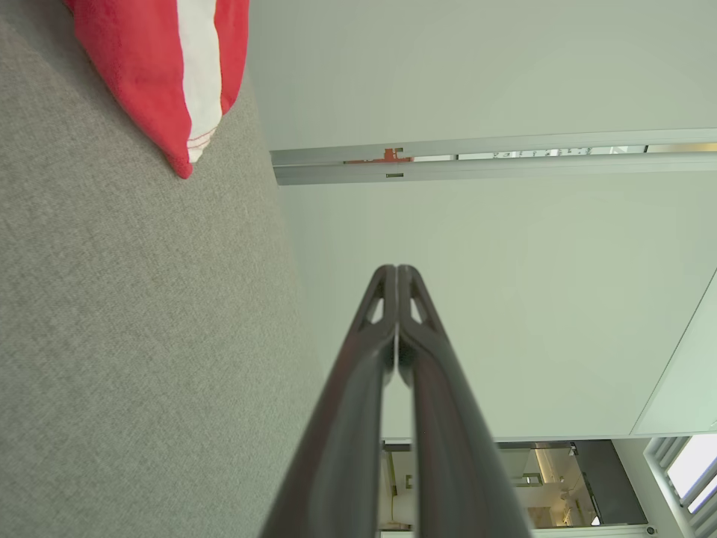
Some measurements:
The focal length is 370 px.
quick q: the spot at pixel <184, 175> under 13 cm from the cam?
No

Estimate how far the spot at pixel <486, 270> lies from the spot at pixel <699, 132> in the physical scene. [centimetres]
The spot at pixel <699, 132> and the spot at pixel <486, 270> are 47.4 cm apart.

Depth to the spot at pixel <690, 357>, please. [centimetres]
The z-distance from the camera to the spot at pixel <690, 357> is 87.5 cm.

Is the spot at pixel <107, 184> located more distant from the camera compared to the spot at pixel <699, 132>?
No

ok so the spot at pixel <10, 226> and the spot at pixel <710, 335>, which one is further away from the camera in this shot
Measured from the camera, the farther of the spot at pixel <10, 226> and the spot at pixel <710, 335> is the spot at pixel <710, 335>.

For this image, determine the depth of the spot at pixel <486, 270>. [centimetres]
The image puts the spot at pixel <486, 270> at a depth of 82.1 cm.

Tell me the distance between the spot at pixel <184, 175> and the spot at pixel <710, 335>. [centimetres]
Straight-line distance, the spot at pixel <184, 175> to the spot at pixel <710, 335>: 118.3 cm.

